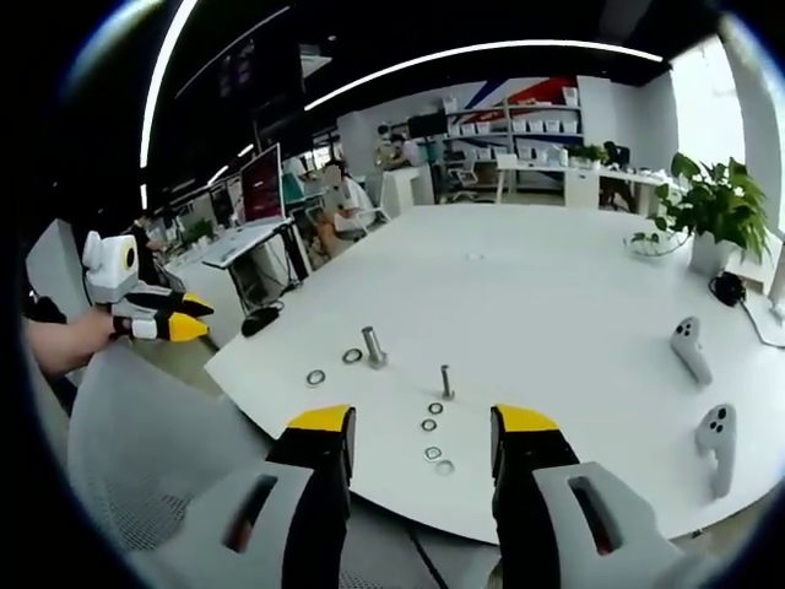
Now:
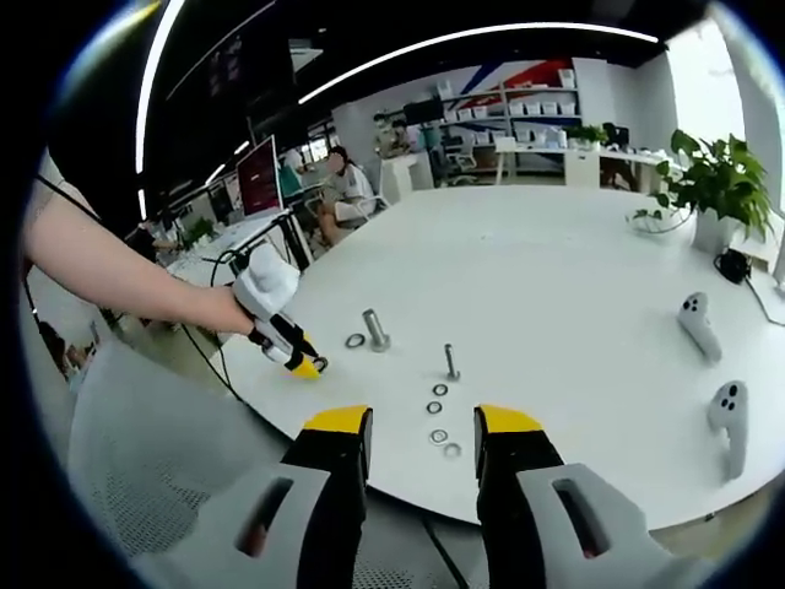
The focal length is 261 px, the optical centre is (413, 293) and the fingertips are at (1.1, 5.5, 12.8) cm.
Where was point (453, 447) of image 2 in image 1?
[446, 464]
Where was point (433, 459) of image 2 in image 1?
[426, 475]
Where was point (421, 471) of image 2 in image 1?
[413, 485]
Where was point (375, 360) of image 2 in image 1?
[372, 375]
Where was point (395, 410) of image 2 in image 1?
[390, 425]
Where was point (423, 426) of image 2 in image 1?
[418, 442]
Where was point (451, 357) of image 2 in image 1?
[447, 377]
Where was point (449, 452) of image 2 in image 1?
[442, 468]
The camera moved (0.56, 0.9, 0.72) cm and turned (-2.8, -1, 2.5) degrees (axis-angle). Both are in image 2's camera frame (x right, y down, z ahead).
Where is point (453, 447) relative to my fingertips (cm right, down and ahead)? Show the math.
Same point in image 1: (446, 464)
Lens distortion: too large to triangulate
Depth by eye ≈ 24.3 cm
Right of the camera ≈ 4.3 cm
Down from the camera ≈ 16.5 cm
Offset = (right, down, depth) - fingertips = (4.3, 16.5, 24.3) - (1.1, 5.5, 12.8) = (3.2, 11.0, 11.5) cm
If I closed now, would that point be between the fingertips? no
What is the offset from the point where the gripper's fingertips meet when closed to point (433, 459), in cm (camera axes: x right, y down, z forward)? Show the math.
Same point in image 1: (426, 475)
Lens distortion: too large to triangulate
Depth by eye ≈ 23.5 cm
Right of the camera ≈ 2.1 cm
Down from the camera ≈ 17.6 cm
Offset = (right, down, depth) - fingertips = (2.1, 17.6, 23.5) - (1.1, 5.5, 12.8) = (1.0, 12.1, 10.7) cm
If I closed now, would that point be between the fingertips? no
